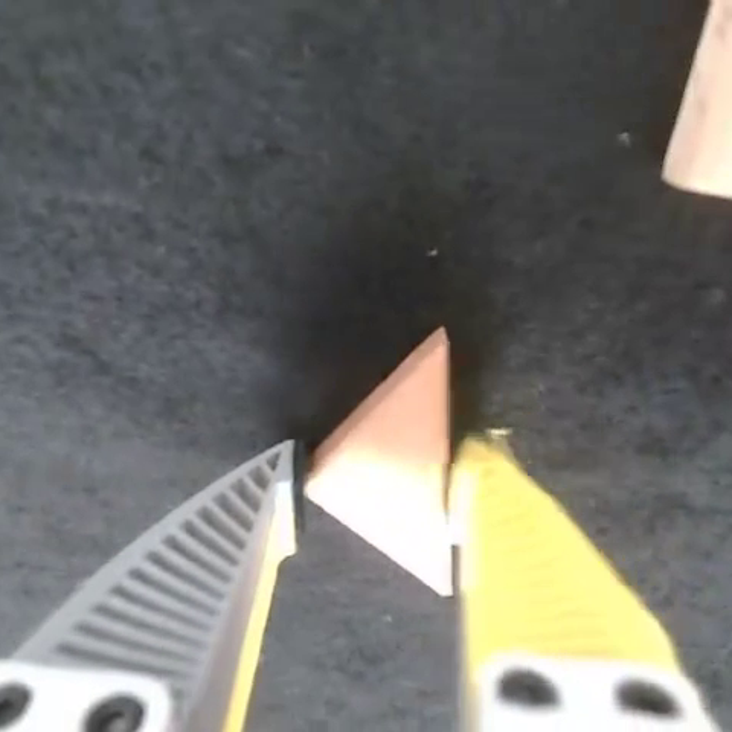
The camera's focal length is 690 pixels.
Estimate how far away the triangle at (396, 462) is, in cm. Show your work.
True size ≈ 2.3 cm
Opposite edges: (311, 464), (448, 461)
Size in the image = sqrt((448 - 311)^2 + (464 - 461)^2) = 137 px
Depth = focal length * true size / size in the image = 690 * 2.3 / 137 = 11.6 cm
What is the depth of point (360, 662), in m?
0.136
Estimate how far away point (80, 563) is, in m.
0.127
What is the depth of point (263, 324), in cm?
10.6
